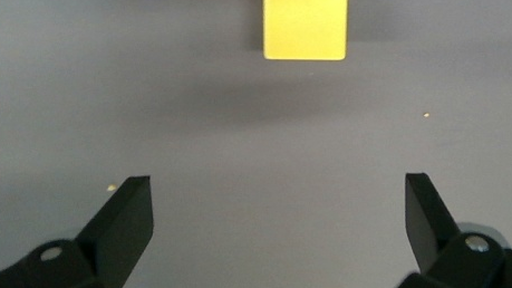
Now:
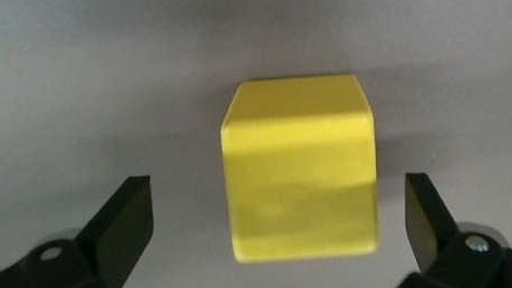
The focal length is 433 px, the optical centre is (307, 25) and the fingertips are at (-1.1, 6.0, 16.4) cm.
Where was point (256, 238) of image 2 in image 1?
[278, 45]
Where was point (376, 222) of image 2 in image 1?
[345, 42]
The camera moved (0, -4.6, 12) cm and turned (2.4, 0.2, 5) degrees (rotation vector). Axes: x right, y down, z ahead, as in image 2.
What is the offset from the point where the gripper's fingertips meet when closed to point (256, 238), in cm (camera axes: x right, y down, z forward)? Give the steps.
Match in image 1: (278, 45)
Lens distortion: small
With the camera's turn undone = (278, 45) rotated by (-2.4, -0.2, -5) degrees = (279, 66)
Parallax in y = 66 - 238 = -172 px
Pixels from centre = 66 - 25 = 41 px
Depth = (focal length * move down - pixels from centre * move ahead) / parallax = (433 * (-4.6) - 41 * 12) / (-172) = (-1991.8 - 492) / (-172) = -2483.8 / (-172) = 14.4 cm
Right of the camera = (x - centre x) * depth / focal length = (256 - 307) * 14.4 / 433 = -1.7 cm
Down from the camera = (y - centre y) * depth / focal length = (238 - 25) * 14.4 / 433 = 7.1 cm
Offset = (right, down, depth) - fingertips = (-1.7, 7.1, 14.4) - (-1.1, 6.0, 16.4) = (-0.6, 1.1, -2.0) cm
Would closing now pinch that exact spot? yes
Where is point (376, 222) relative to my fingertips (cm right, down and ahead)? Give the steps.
Match in image 1: (345, 42)
Lens distortion: small
With the camera's turn undone = (345, 42) rotated by (-2.4, -0.2, -5) degrees = (346, 57)
Parallax in y = 57 - 222 = -165 px
Pixels from centre = 57 - 25 = 32 px
Depth = (focal length * move down - pixels from centre * move ahead) / parallax = (433 * (-4.6) - 32 * 12) / (-165) = (-1991.8 - 384) / (-165) = -2375.8 / (-165) = 14.4 cm
Right of the camera = (x - centre x) * depth / focal length = (376 - 307) * 14.4 / 433 = 2.3 cm
Down from the camera = (y - centre y) * depth / focal length = (222 - 25) * 14.4 / 433 = 6.6 cm
Offset = (right, down, depth) - fingertips = (2.3, 6.6, 14.4) - (-1.1, 6.0, 16.4) = (3.4, 0.6, -2.0) cm
Would closing now pinch that exact spot? maybe
